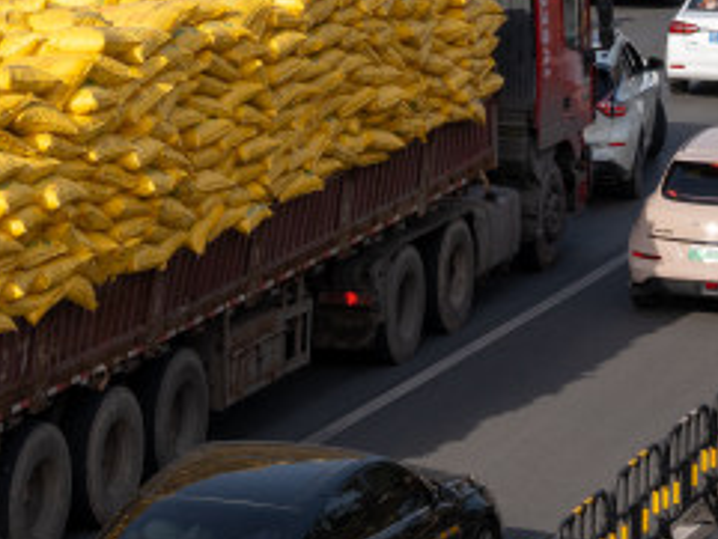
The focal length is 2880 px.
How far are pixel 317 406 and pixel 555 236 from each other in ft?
18.3

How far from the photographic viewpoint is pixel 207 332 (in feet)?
68.1

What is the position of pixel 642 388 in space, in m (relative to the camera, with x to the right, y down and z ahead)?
(2.30, 0.97, 23.58)

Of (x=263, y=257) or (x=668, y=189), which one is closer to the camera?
(x=263, y=257)

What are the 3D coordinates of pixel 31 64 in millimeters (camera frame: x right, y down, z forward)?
(-2135, -1337, 18666)

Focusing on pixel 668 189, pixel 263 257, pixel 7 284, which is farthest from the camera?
pixel 668 189

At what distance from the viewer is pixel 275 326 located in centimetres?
2182

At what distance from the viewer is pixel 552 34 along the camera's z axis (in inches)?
1071

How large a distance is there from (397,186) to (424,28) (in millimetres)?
1368

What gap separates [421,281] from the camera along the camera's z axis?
24407mm

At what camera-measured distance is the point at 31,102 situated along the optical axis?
18.4 metres

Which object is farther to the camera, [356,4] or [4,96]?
[356,4]

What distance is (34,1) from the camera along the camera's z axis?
21.0 meters

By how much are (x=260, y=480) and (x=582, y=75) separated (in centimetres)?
1248

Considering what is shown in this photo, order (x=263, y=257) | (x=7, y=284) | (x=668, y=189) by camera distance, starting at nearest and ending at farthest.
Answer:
(x=7, y=284) < (x=263, y=257) < (x=668, y=189)

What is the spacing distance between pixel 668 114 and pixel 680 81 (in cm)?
103

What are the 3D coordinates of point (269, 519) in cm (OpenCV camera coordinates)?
(-49, 136, 1580)

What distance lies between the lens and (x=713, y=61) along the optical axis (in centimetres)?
3547

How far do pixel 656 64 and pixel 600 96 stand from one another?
3763mm

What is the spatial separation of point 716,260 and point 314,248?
4876 mm

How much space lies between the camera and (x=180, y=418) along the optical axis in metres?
20.3

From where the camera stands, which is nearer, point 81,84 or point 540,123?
point 81,84

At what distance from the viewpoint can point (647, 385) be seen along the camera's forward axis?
23.7m
